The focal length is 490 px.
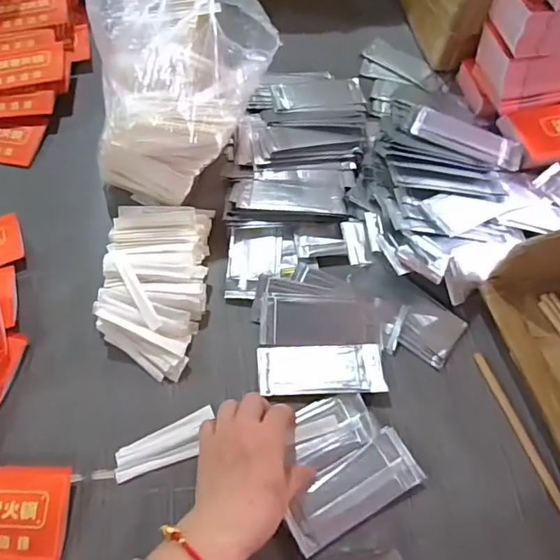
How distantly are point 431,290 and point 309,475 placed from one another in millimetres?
224

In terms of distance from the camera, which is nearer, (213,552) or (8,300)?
(213,552)

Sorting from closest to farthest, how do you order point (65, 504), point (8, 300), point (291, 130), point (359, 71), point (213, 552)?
point (213, 552), point (65, 504), point (8, 300), point (291, 130), point (359, 71)

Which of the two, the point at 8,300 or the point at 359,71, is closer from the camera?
the point at 8,300

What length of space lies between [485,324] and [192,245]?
0.313 meters

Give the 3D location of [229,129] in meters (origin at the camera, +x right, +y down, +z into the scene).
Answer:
(-0.053, -0.156, 0.485)

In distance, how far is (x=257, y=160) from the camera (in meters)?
0.557

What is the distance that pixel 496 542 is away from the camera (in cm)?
44.4

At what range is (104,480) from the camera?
17.72 inches

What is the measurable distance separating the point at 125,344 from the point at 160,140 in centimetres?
21.1

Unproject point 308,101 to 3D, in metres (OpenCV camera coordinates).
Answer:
(0.036, -0.233, 0.611)

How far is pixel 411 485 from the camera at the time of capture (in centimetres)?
45.1

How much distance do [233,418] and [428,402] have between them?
0.627 feet

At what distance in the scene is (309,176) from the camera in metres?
0.556

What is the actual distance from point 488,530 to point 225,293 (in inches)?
12.37

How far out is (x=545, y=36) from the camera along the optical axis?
53.3 centimetres

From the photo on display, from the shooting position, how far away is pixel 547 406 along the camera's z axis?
0.466 meters

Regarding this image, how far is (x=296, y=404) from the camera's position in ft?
1.569

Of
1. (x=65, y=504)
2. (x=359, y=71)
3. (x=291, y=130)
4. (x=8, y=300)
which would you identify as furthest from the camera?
(x=359, y=71)

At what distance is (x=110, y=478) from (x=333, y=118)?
1.526ft

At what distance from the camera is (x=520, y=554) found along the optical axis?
0.441 m

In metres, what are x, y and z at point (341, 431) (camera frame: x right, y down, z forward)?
(0.055, 0.137, 0.468)

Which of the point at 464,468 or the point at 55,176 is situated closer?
the point at 464,468
